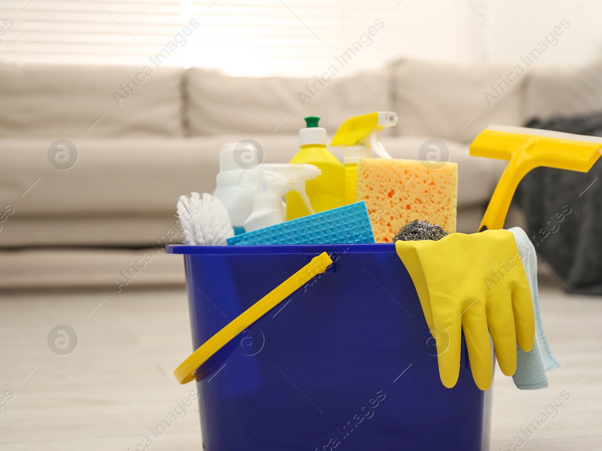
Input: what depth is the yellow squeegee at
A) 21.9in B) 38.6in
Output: B)
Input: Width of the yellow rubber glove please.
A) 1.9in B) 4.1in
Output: B)
